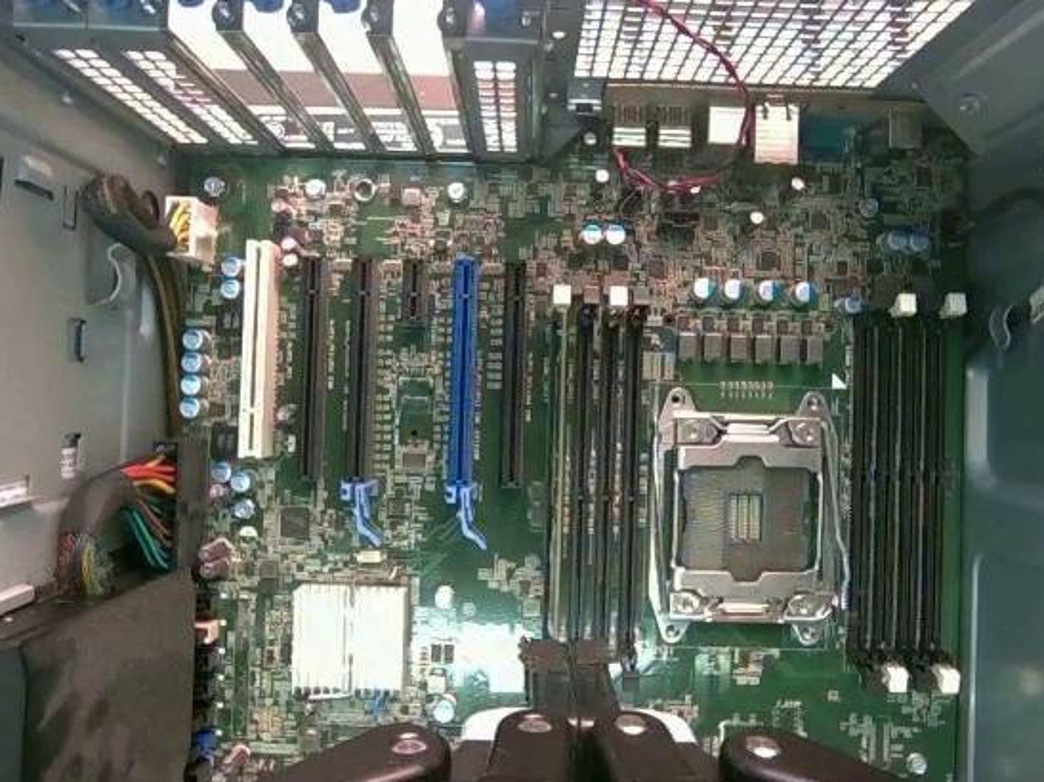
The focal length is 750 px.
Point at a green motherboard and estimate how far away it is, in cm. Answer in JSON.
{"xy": [373, 613], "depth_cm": 29.9}
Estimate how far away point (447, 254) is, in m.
0.311
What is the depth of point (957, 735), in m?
0.307
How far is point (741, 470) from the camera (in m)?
0.306
